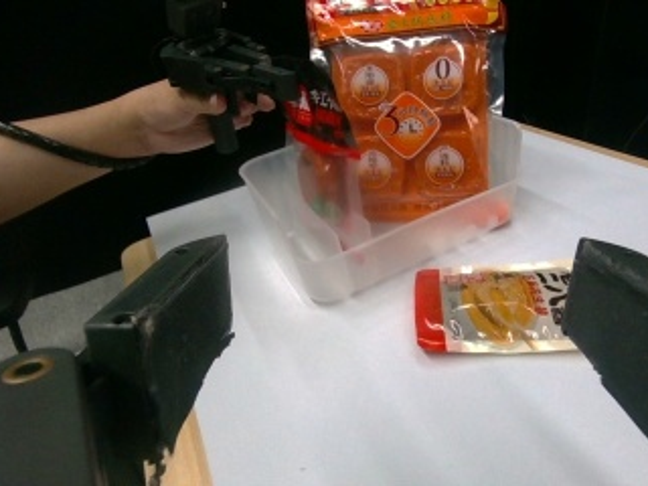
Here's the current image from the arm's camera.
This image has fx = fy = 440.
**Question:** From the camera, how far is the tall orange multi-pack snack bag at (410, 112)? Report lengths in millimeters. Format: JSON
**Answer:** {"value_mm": 407}

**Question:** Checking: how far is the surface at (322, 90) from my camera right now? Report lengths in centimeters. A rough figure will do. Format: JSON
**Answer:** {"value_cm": 33}

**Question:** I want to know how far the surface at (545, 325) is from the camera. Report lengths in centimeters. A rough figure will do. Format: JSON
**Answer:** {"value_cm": 29}

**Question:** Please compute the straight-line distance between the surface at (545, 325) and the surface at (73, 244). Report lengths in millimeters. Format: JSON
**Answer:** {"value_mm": 1413}

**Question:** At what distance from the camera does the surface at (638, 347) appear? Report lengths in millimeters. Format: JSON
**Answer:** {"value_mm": 69}

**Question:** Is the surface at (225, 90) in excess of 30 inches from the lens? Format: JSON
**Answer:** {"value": false}

